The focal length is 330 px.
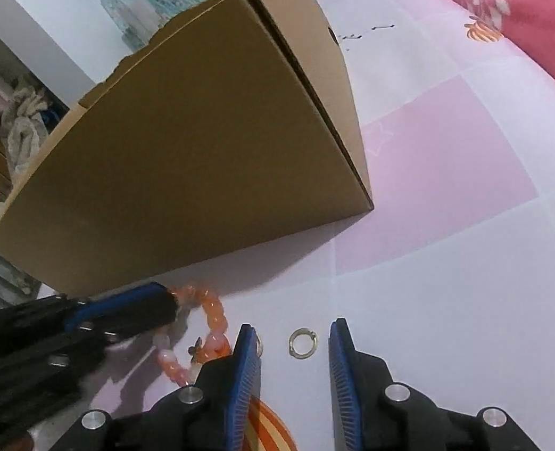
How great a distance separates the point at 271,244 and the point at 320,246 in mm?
30

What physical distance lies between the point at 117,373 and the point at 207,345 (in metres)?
0.08

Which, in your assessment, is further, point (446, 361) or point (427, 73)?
point (427, 73)

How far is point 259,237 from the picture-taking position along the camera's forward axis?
17.6cm

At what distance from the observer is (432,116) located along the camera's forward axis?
15.5 cm

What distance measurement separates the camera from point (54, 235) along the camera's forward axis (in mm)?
179

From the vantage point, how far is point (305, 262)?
0.16 meters

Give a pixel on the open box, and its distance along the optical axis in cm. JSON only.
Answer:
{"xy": [199, 179], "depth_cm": 13.9}

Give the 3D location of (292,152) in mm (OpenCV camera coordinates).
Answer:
(6, -29, 127)

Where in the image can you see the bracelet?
(212, 312)

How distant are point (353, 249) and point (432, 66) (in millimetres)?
134

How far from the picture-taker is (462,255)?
11.1cm

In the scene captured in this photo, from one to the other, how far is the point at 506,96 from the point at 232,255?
0.18m

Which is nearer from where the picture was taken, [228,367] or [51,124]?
[228,367]

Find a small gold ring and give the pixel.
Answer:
(303, 344)

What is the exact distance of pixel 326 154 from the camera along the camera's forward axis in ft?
0.41

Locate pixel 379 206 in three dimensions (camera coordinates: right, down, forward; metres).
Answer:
(0.048, -0.010, 0.150)

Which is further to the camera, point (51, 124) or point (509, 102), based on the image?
point (51, 124)

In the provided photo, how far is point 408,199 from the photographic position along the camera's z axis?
14.1cm

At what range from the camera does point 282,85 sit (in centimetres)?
10.3
